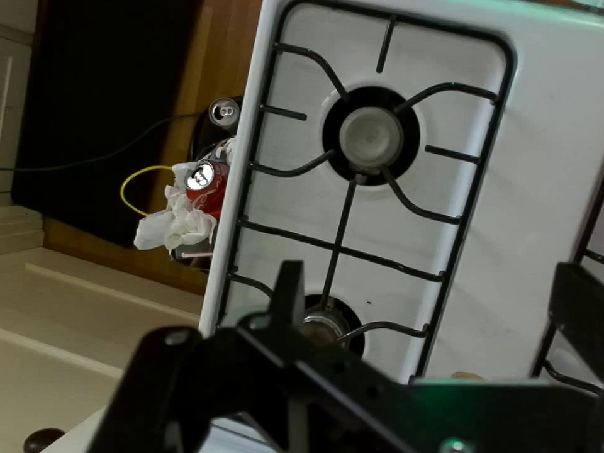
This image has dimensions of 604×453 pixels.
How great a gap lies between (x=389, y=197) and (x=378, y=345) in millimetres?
160

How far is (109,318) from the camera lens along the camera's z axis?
1.25 metres

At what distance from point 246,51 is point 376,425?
56.85 inches

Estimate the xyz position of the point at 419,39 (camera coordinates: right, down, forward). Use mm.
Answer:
(111, -177, 429)

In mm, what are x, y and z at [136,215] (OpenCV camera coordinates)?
(-529, -36, 1537)

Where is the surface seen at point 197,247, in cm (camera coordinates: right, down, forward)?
(-16.6, 3.4, 75.5)

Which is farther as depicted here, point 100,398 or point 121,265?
point 121,265

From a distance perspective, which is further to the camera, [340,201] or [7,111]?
[7,111]

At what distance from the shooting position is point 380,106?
460 millimetres

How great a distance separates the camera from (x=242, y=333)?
112 mm

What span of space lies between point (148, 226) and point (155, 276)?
2.708 feet

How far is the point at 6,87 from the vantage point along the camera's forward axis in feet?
5.01

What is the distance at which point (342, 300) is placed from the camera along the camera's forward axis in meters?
0.50

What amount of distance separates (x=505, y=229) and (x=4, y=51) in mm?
1625

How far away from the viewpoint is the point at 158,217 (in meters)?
0.76

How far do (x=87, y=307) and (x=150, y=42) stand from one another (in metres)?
0.81

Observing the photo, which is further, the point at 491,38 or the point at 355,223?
the point at 355,223

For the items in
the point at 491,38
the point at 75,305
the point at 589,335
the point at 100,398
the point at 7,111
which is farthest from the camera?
the point at 7,111

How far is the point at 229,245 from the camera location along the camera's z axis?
0.50m

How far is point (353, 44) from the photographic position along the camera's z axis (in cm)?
45.2

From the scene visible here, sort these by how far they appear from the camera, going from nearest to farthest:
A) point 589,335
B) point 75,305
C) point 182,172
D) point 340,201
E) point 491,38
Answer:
point 589,335, point 491,38, point 340,201, point 182,172, point 75,305

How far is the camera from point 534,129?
40.6 centimetres

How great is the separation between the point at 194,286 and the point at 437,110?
1193 millimetres
